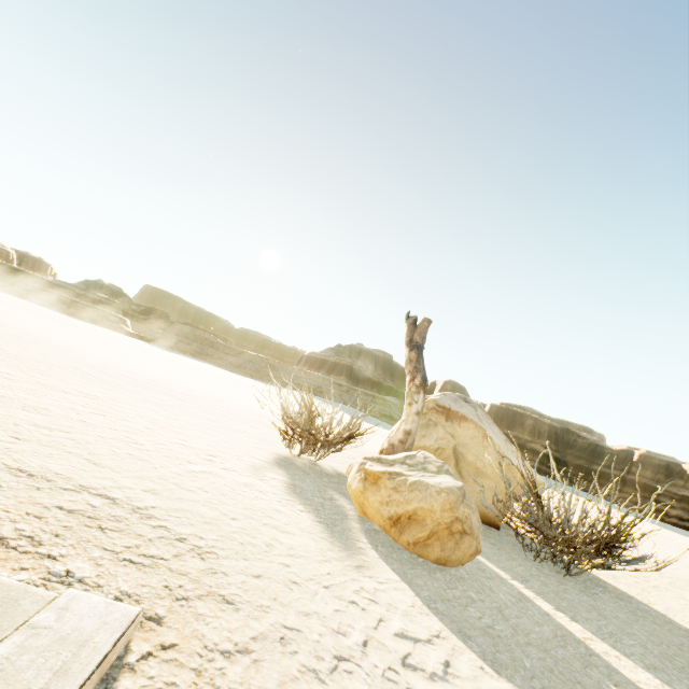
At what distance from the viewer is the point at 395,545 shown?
101 inches

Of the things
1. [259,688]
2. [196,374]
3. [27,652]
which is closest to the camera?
[27,652]

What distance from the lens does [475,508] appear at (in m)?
2.49

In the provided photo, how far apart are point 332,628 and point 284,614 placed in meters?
0.20

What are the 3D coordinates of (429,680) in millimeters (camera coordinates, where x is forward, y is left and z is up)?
(1244, -305, -1215)

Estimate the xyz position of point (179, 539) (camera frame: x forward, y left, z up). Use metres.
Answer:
(1.60, 0.77, -0.91)

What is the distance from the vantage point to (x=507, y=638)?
1751mm

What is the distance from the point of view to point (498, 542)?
3.89 meters

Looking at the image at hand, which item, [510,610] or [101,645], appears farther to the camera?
[510,610]

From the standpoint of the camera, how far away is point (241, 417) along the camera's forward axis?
276 inches

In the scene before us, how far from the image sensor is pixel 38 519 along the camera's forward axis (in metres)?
1.38

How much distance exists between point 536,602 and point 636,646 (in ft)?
2.00

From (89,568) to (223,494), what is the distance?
1181 mm

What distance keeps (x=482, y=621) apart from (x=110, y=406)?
3968mm

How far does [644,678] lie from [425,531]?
127cm

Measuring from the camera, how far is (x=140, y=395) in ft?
17.3

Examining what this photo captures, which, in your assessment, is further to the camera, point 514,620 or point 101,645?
point 514,620

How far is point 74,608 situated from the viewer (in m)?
0.95

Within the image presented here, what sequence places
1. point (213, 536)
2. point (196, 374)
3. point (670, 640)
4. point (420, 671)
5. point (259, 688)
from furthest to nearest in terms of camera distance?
point (196, 374) > point (670, 640) > point (213, 536) > point (420, 671) > point (259, 688)

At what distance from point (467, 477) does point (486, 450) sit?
17.9 inches

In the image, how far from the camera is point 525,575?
296 centimetres

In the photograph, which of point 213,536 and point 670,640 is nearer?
point 213,536

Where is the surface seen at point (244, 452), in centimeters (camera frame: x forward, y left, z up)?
(388, 112, -122)
